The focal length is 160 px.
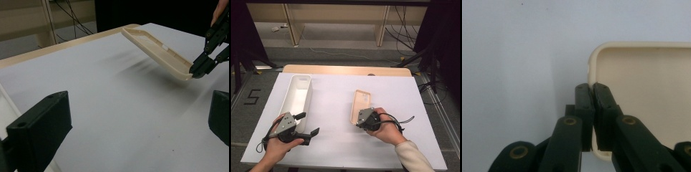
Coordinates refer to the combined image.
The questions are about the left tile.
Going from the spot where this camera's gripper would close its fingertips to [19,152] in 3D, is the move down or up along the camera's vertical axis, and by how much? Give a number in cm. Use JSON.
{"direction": "down", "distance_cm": 1.8}

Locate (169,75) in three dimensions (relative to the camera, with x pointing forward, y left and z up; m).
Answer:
(0.344, -0.126, 0.024)

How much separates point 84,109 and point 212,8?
0.967 m

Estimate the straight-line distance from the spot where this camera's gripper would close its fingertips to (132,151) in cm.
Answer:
11.8

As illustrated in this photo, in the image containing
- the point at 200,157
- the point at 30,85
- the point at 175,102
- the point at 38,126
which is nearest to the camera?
the point at 38,126

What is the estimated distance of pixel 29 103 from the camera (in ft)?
0.906

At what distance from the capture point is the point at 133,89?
303mm

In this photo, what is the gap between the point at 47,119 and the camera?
7.4 centimetres

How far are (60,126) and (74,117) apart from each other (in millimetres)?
171

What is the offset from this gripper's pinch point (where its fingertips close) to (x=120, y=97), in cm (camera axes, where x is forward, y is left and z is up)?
(17.3, 0.7, -1.4)

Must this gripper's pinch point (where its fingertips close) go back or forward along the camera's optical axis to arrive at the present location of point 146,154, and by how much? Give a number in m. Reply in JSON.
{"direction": "forward", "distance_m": 0.085}

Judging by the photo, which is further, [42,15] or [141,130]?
[42,15]

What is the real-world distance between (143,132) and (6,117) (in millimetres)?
212

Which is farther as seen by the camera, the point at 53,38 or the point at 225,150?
the point at 53,38

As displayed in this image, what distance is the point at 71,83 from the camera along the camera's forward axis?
12.67 inches

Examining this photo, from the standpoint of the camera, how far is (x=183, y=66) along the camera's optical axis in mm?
292

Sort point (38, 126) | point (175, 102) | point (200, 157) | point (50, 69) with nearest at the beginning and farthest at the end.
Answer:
point (38, 126) → point (200, 157) → point (175, 102) → point (50, 69)

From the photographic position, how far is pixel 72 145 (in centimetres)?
21.0

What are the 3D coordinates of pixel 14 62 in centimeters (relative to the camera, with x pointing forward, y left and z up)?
(43.6, 26.6, 6.2)

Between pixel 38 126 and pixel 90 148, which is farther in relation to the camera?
pixel 90 148

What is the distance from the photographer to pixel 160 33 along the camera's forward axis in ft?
1.834

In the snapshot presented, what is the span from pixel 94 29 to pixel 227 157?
187.8cm

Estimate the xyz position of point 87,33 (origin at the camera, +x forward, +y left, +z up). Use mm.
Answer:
(1821, 305, 599)

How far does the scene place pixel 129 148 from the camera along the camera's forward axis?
0.669 ft

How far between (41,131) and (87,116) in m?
0.184

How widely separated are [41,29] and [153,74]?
1474mm

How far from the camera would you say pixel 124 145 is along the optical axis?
8.18 inches
